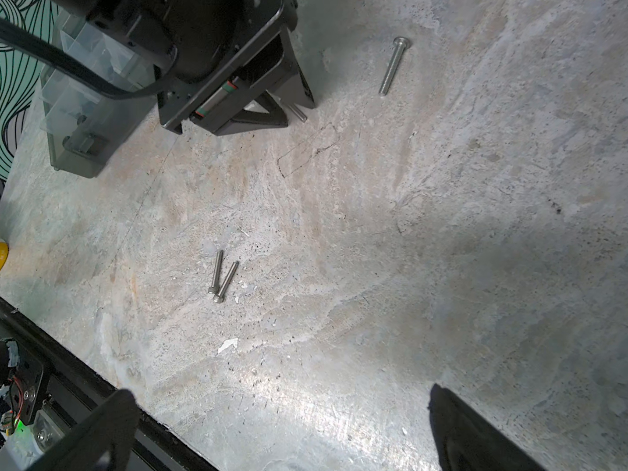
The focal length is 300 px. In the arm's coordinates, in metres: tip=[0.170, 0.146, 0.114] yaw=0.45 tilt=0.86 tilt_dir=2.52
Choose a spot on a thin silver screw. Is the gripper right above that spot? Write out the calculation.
Thin silver screw: at (213, 289)
Where the gripper would land: (360, 365)
Offset right in the picture ≈ -0.121 m
Offset up in the picture ≈ 0.051 m
Picture right, in the arm's axes = (cos(yaw), sin(yaw)) = (cos(0.45), sin(0.45)) = (0.900, 0.435)
Picture up, in the arm's axes = (-sin(yaw), cos(yaw)) = (-0.435, 0.900)
Move = offset right × picture right + offset up × picture up = -0.121 × (0.900, 0.435) + 0.051 × (-0.435, 0.900) = (-0.131, -0.007) m
Goal = tip + move = (0.170, 0.146) + (-0.131, -0.007) = (0.039, 0.139) m
Length of the move = √((-0.131)² + (-0.007)²) = 0.131 m
Lined up (within 0.02 m)? 0.131 ≥ 0.02, so no
